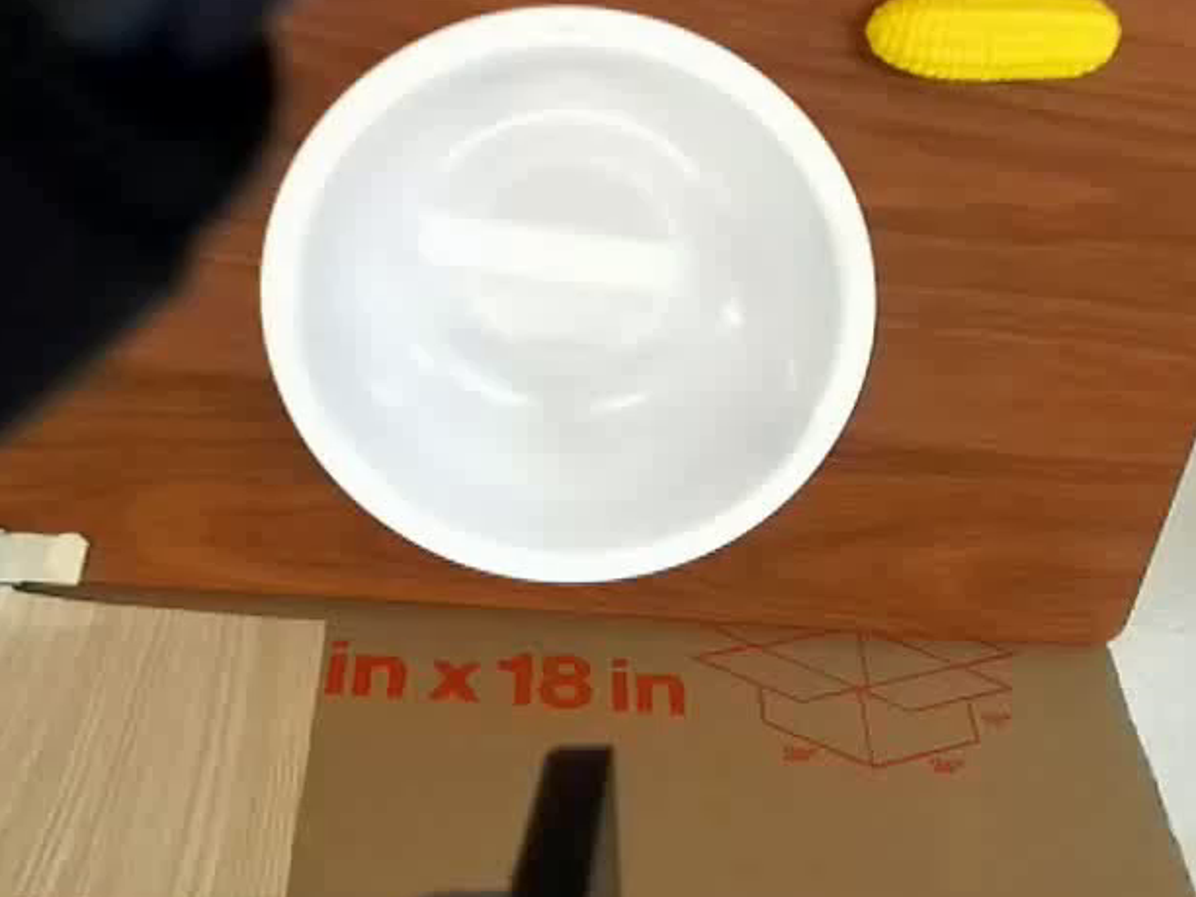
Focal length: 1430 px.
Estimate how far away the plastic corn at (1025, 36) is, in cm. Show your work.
Actual size ≈ 9.2 cm
Endpoints: (862, 36), (1122, 36)
Size in pixels = 1122 - 862 = 260 px
Depth = focal length * actual size / size in pixels = 1430 * 9.2 / 260 = 50.6 cm
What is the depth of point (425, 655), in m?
0.623
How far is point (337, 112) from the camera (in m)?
0.452
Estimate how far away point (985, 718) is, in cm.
65.1
